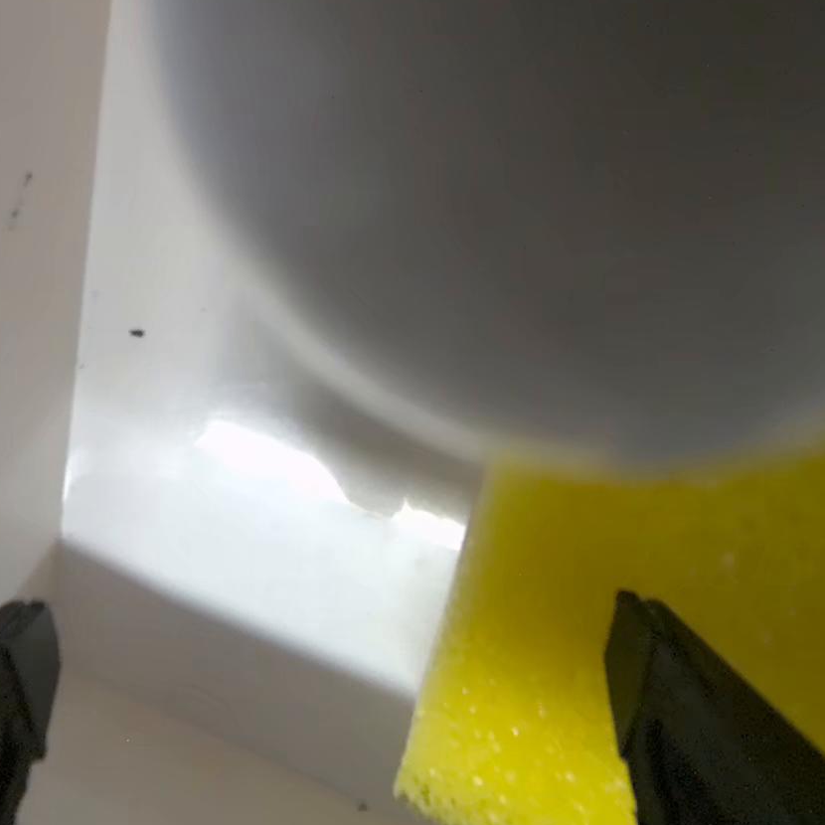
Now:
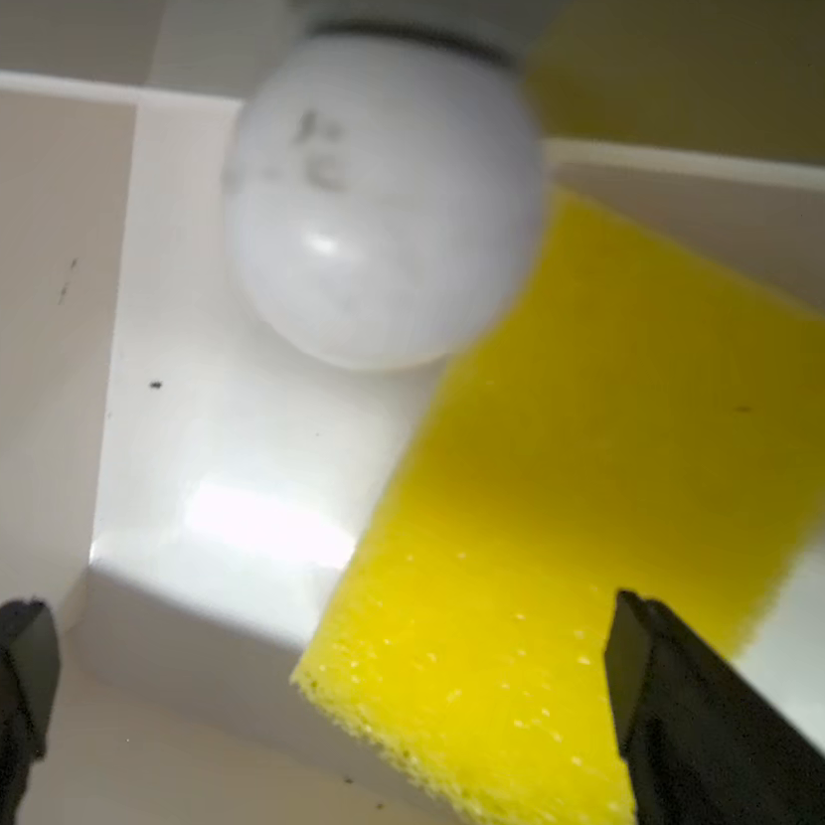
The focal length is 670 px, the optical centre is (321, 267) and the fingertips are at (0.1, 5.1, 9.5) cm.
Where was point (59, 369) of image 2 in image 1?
[15, 313]
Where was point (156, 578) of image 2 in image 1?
[141, 561]
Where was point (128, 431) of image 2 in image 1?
[104, 386]
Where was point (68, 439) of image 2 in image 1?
[28, 395]
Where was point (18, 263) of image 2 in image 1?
out of view
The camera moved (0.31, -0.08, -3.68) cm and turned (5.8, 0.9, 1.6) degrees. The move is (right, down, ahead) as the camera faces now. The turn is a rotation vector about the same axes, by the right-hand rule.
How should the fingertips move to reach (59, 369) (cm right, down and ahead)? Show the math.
Same point in image 1: (15, 313)
Lens distortion: small
With the camera's turn undone = (15, 313) rotated by (-5.8, -0.9, -1.6) degrees = (1, 391)
Parallax in x = 1 - 59 = -58 px
Pixels from centre = 1 - 321 = -320 px
Depth = (focal length × move right - pixels from centre × move ahead) / parallax = (670 × 0.31 - (-320) × (-3.68)) / (-58) = (207.7 - 1177.6) / (-58) = -969.9 / (-58) = 16.7 cm
Right of the camera ≈ -6.6 cm
Down from the camera ≈ 2.4 cm
From the fingertips = (right, down, depth) - fingertips = (-6.6, 2.4, 16.7) - (0.1, 5.1, 9.5) = (-6.7, -2.7, 7.2) cm
Between the fingers? no
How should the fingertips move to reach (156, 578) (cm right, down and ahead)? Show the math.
Same point in image 1: (141, 561)
Lens distortion: small
With the camera's turn undone = (141, 561) rotated by (-5.8, -0.9, -1.6) degrees = (130, 653)
Parallax in y = 653 - 578 = 75 px
Pixels from centre = 653 - 267 = 386 px
Depth = (focal length × move down - pixels from centre × move ahead) / parallax = (670 × (-0.08) - 386 × (-3.68)) / 75 = (-53.6 - (-1420.48)) / 75 = 1366.88 / 75 = 18.2 cm
Right of the camera ≈ -4.5 cm
Down from the camera ≈ 8.0 cm
From the fingertips = (right, down, depth) - fingertips = (-4.5, 8.0, 18.2) - (0.1, 5.1, 9.5) = (-4.6, 2.9, 8.7) cm
Between the fingers? no
